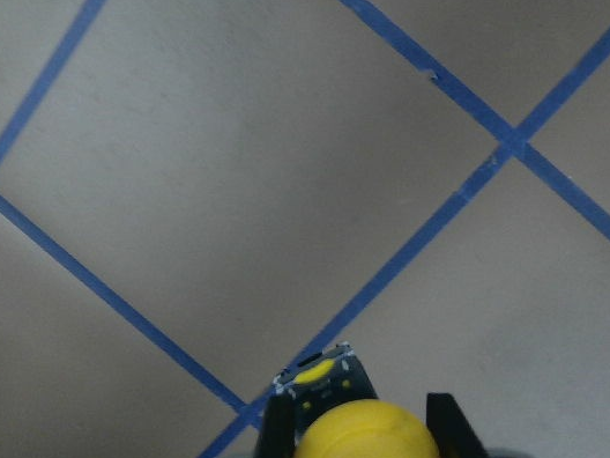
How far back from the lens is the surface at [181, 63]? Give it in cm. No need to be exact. 32 centimeters or so.
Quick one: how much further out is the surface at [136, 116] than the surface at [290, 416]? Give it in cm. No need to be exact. My estimate is 19 centimeters.
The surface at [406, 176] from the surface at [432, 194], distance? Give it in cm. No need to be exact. That's roughly 2 centimeters.
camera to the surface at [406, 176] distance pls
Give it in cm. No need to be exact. It's 31 centimeters away.
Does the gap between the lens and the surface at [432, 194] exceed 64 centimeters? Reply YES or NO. NO.
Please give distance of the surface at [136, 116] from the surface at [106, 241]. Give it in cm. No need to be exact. I get 8 centimeters.
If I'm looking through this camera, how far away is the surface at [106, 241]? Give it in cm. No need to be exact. Depth: 35 centimeters.
